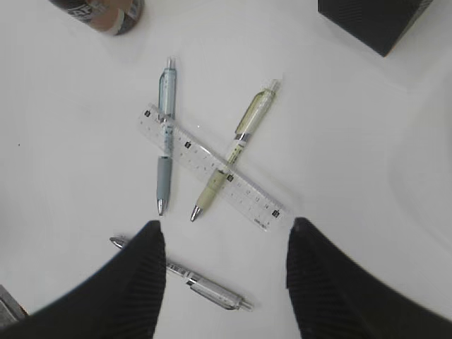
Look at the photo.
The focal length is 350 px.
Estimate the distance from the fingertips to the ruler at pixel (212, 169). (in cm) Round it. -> Estimated at 20 cm.
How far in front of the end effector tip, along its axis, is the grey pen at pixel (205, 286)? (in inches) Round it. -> Roughly 6 in.
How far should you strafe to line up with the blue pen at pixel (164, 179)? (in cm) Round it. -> 5 cm left.
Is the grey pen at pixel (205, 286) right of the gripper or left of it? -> Left for the grey pen at pixel (205, 286).
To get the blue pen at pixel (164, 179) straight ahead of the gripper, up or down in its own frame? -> In gripper coordinates, pointing straight at the blue pen at pixel (164, 179) requires the gripper to move down.
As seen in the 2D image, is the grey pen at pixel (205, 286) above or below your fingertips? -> In the 2D image, the grey pen at pixel (205, 286) is below the fingertips.
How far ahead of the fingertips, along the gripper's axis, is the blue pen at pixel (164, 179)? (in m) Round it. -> Approximately 0.19 m.
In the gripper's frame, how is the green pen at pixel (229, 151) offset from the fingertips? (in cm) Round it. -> Go 1 cm right, 5 cm down and 19 cm forward.
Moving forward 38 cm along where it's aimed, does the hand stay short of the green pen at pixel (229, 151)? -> no
